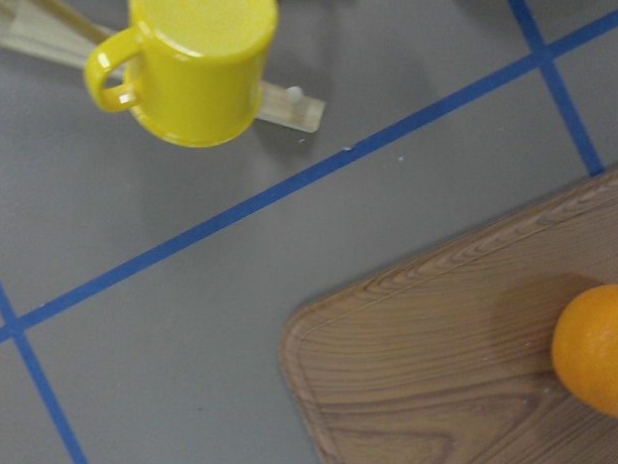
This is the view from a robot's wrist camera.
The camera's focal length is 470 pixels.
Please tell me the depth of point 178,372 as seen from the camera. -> The camera sees point 178,372 at a depth of 32.8 cm.
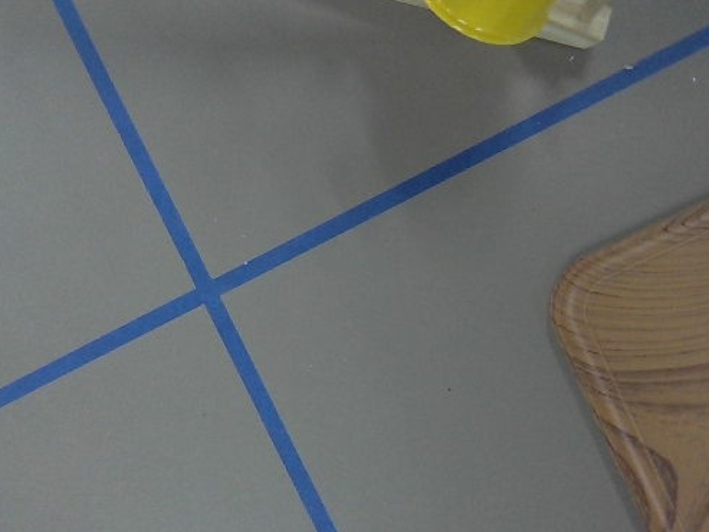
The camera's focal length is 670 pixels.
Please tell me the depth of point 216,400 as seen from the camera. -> The camera sees point 216,400 at a depth of 37.7 cm.
